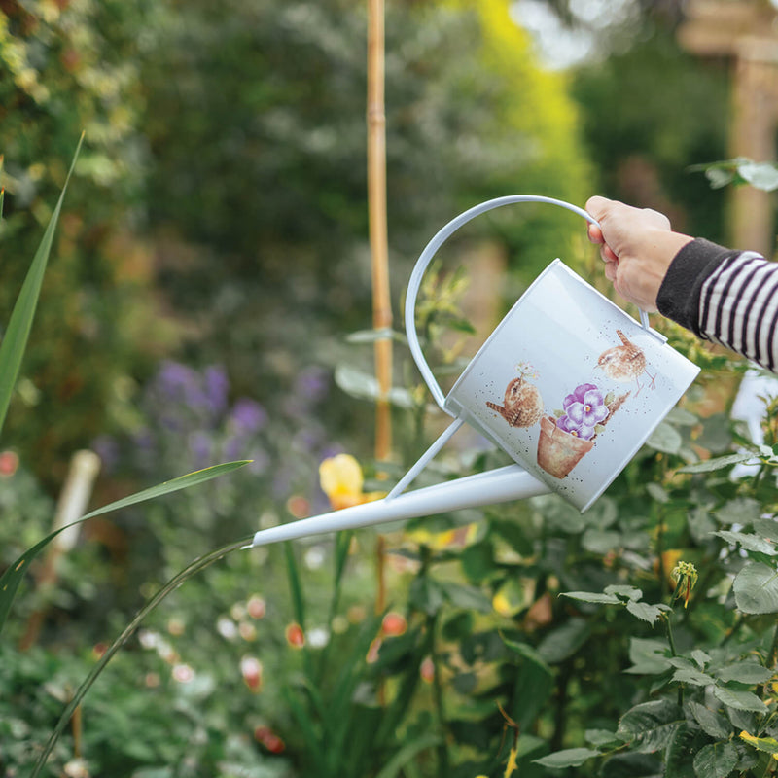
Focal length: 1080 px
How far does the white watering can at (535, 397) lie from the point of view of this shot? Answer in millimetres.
The depth is 833 millimetres.

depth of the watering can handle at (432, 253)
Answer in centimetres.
It's about 86 centimetres away.

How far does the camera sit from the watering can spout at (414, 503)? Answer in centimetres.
85 centimetres or so.

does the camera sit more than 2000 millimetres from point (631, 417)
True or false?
False.

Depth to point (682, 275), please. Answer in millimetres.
776 millimetres or so.

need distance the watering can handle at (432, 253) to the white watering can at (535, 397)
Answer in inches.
Best guess: 6 inches.

